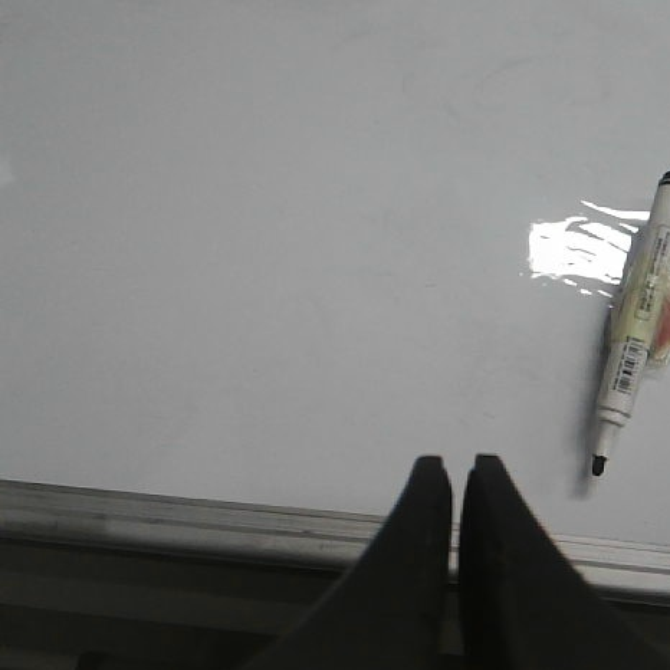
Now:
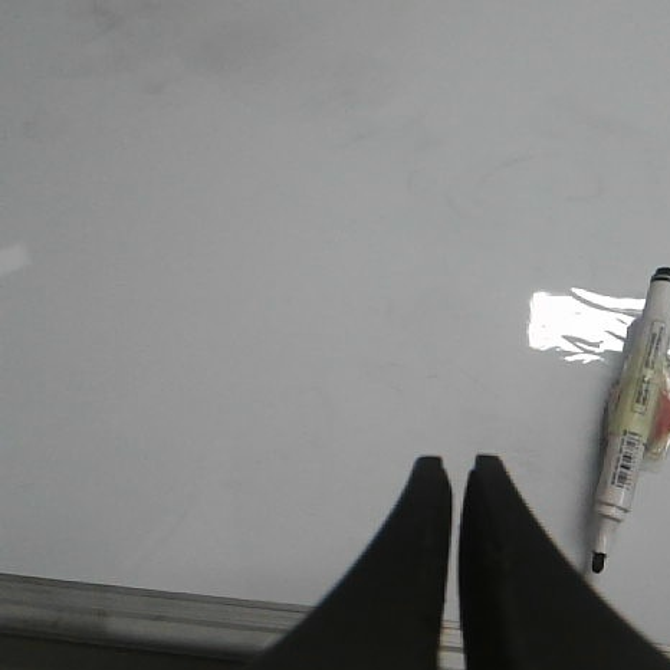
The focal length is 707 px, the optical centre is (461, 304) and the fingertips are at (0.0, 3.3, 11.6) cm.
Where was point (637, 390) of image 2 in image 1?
[641, 296]
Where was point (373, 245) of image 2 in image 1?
[367, 153]
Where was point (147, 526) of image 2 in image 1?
[144, 433]
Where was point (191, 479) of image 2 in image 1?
[188, 388]
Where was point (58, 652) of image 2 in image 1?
[57, 554]
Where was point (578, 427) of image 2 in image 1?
[580, 337]
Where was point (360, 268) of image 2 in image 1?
[354, 176]
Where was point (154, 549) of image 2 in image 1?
[154, 455]
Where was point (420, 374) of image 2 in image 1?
[417, 284]
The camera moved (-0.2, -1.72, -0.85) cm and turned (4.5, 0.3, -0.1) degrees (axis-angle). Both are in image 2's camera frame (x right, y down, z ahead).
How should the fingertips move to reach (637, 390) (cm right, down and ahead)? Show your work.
Same point in image 1: (641, 296)
Lens distortion: small
With the camera's turn undone = (641, 296) rotated by (-4.5, -0.3, 0.1) degrees = (637, 352)
Disparity in y = 352 - 390 = -38 px
Pixels from centre = 352 - 304 = 48 px
Depth = (focal length × move down - pixels from centre × move ahead) / disparity = (707 × (-1.72) - 48 × (-0.85)) / (-38) = (-1216.04 - (-40.8)) / (-38) = -1175.24 / (-38) = 30.9 cm
Right of the camera = (x - centre x) × depth / focal length = (637 - 461) × 30.9 / 707 = 7.7 cm
Down from the camera = (y - centre y) × depth / focal length = (390 - 304) × 30.9 / 707 = 3.8 cm
Offset = (right, down, depth) - fingertips = (7.7, 3.8, 30.9) - (0.0, 3.3, 11.6) = (7.7, 0.5, 19.3) cm
Between the fingers? no
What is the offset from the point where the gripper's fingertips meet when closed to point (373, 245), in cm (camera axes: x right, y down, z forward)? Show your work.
Same point in image 1: (367, 153)
Lens distortion: small
With the camera's turn undone = (367, 153) rotated by (-4.5, -0.3, 0.1) degrees = (365, 210)
Disparity in y = 210 - 245 = -35 px
Pixels from centre = 210 - 304 = -94 px
Depth = (focal length × move down - pixels from centre × move ahead) / disparity = (707 × (-1.72) - (-94) × (-0.85)) / (-35) = (-1216.04 - 79.9) / (-35) = -1295.94 / (-35) = 37.0 cm
Right of the camera = (x - centre x) × depth / focal length = (373 - 461) × 37.0 / 707 = -4.6 cm
Down from the camera = (y - centre y) × depth / focal length = (245 - 304) × 37.0 / 707 = -3.1 cm
Offset = (right, down, depth) - fingertips = (-4.6, -3.1, 37.0) - (0.0, 3.3, 11.6) = (-4.6, -6.4, 25.4) cm
Between the fingers? no
